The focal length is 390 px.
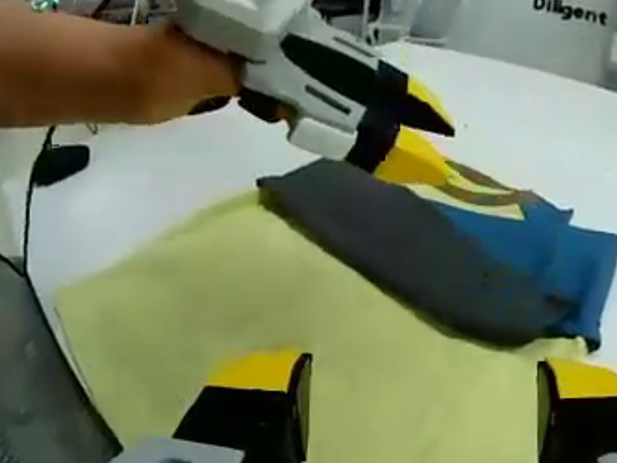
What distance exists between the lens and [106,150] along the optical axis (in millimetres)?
540

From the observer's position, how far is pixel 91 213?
0.41m

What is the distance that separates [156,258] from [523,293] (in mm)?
313

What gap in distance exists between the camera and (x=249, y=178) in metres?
0.45

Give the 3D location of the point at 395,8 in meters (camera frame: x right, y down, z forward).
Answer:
(0.541, -1.539, 2.344)

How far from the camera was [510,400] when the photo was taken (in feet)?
0.68

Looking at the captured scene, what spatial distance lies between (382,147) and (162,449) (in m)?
0.17

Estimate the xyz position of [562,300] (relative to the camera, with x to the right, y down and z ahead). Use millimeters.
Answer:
(189, 60, 252)

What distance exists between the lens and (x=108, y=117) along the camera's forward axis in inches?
7.67

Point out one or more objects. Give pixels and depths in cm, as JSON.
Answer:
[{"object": "garment", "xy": [445, 249], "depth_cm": 32.3}, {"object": "yellow template mat", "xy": [238, 328], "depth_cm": 27.7}]

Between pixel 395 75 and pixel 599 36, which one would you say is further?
pixel 599 36

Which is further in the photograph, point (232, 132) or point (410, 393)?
point (232, 132)

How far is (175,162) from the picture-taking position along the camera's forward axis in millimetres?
496

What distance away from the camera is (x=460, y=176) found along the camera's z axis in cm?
41.4

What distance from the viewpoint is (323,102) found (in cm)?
19.0

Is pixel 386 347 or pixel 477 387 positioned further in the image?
pixel 386 347

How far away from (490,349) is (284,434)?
21.2 centimetres

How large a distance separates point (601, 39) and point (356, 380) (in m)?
2.71
